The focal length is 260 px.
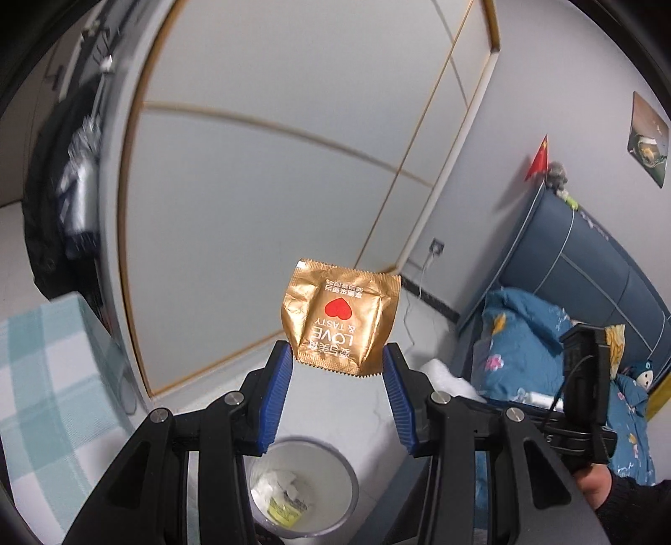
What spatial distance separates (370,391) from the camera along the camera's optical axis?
0.85 meters

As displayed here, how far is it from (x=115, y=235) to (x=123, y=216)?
1.03 inches

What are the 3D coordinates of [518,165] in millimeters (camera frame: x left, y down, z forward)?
(-1020, -674, 1042)

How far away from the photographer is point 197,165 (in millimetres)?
273

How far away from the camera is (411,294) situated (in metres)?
1.62

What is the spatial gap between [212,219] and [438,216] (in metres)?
1.37

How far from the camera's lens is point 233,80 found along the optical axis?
22.6cm

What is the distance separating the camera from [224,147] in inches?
11.37

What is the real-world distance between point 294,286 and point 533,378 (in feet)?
1.97

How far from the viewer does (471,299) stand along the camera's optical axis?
137.8 cm

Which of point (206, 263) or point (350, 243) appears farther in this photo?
point (350, 243)

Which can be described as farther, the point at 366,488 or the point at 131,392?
the point at 366,488

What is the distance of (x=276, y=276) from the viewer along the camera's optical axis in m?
0.59

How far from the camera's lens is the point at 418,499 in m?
0.35

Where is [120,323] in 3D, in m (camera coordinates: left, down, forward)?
(0.325, 0.055, 0.291)

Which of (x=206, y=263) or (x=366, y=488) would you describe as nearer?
(x=206, y=263)

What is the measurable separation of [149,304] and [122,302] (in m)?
0.06
